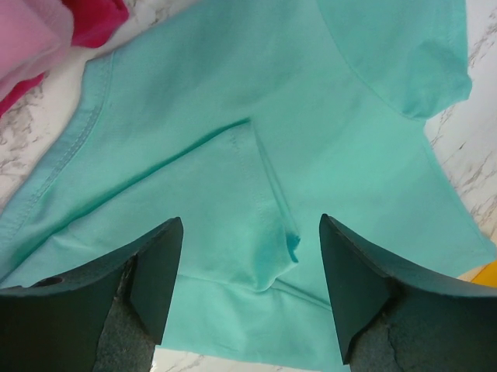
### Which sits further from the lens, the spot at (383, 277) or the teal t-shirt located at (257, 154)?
The teal t-shirt located at (257, 154), by depth.

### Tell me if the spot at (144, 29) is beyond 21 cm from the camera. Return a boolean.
False

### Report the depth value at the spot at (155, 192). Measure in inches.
8.7 in, roughly.

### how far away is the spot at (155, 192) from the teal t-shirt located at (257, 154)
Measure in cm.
I'd say 8.2 cm.

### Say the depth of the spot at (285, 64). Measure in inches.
It's roughly 8.4 in from the lens.

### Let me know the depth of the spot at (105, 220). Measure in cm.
The spot at (105, 220) sits about 21.4 cm away.

